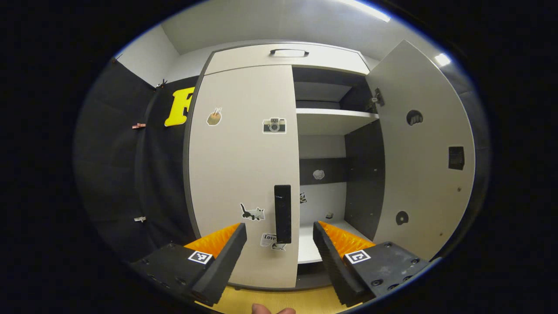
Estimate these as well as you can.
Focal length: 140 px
Query: Where along the depth axis is the tall pale double-door shoe cabinet at pixel column 244, row 174, counting from the camera?
Result: About 27.6 cm
Query: Tell me the distance from the viewpoint to point column 196, row 136.
Result: About 27.9 cm
Query: I want to know how far point column 353, row 231 is from the camera.
Result: About 40.5 cm
Query: Which sits closer to the camera, point column 349, row 135 or point column 241, row 204, in this frame?
Result: Point column 241, row 204
Query: What's farther from the viewpoint: point column 333, row 149 or point column 271, row 127?
Result: Point column 333, row 149
Query: Estimate the distance that separates the tall pale double-door shoe cabinet at pixel column 244, row 174 and point column 349, row 135.
Result: About 43.6 cm
Query: Find the distance between point column 343, row 107 and the camera.
Result: About 51.2 cm
Query: What distance is there between point column 271, row 127 and point column 241, row 204?
Result: About 19.4 cm
